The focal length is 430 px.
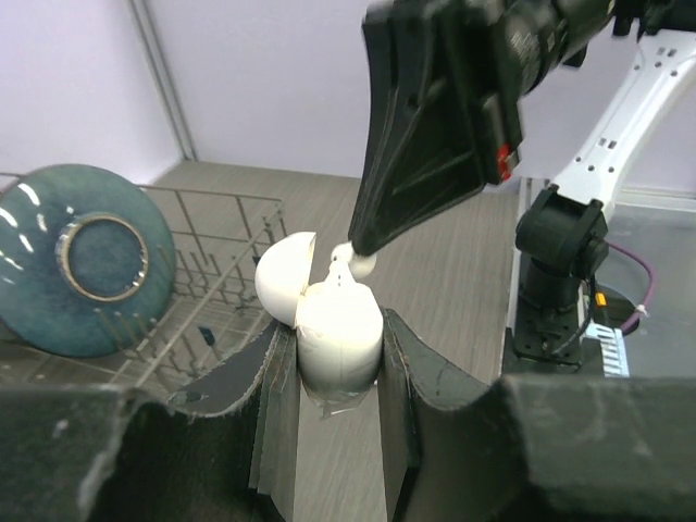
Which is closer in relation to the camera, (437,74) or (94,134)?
(437,74)

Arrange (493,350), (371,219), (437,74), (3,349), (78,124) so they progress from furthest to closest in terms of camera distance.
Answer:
(78,124)
(3,349)
(493,350)
(371,219)
(437,74)

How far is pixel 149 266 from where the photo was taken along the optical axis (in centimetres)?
49.3

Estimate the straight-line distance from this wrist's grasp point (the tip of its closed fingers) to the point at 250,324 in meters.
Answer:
0.416

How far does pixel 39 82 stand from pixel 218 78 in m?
0.299

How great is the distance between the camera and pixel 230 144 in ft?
3.056

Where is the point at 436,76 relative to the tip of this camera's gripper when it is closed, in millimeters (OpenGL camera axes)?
(44, 106, -50)

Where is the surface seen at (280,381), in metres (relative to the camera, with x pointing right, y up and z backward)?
(-0.015, -0.025, -0.090)

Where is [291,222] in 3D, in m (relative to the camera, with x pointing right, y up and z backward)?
(-0.096, 0.069, -0.720)

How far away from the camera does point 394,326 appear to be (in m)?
0.117

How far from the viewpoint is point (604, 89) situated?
0.637 metres

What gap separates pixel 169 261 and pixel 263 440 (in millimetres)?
498

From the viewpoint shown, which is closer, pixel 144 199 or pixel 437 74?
pixel 437 74

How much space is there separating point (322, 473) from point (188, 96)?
2.625 ft

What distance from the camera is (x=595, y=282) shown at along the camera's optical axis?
1.810 feet

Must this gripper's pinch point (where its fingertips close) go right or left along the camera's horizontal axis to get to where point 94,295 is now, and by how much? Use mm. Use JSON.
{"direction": "left", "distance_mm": 259}

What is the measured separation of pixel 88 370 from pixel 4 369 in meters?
0.107

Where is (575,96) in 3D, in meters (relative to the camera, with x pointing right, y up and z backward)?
(0.351, 0.259, -0.654)

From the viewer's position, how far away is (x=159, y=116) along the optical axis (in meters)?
0.899

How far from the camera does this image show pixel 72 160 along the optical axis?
731mm

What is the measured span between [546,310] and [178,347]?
45.0 centimetres

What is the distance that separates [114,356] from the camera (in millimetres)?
492

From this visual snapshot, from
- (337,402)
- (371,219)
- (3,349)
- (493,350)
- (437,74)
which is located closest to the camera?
(337,402)

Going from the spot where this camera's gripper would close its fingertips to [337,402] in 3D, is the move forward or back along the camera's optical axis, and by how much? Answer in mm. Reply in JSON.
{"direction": "back", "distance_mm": 29}

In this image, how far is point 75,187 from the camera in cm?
43.9

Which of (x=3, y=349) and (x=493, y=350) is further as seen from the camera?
(x=3, y=349)

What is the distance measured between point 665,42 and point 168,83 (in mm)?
840
